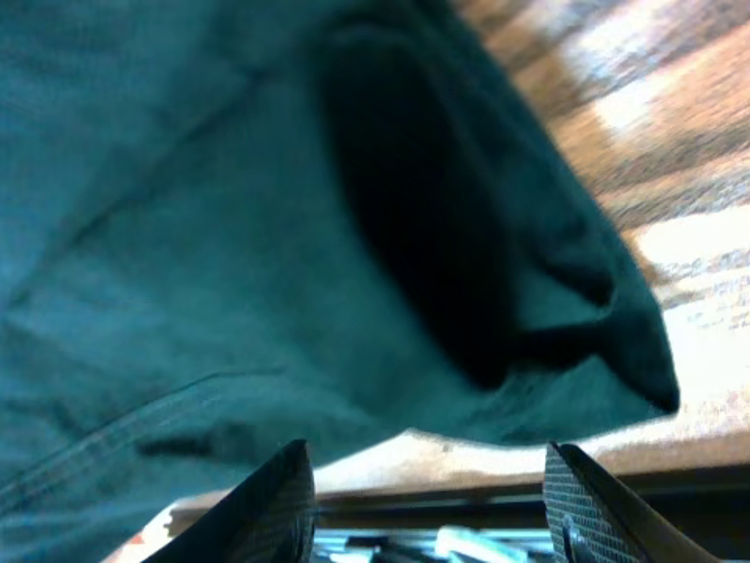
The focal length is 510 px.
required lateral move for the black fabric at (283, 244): left
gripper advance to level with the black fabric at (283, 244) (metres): 0.03
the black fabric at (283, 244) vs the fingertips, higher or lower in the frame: higher
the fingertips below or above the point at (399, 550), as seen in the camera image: above
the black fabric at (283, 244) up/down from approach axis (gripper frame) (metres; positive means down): -0.03
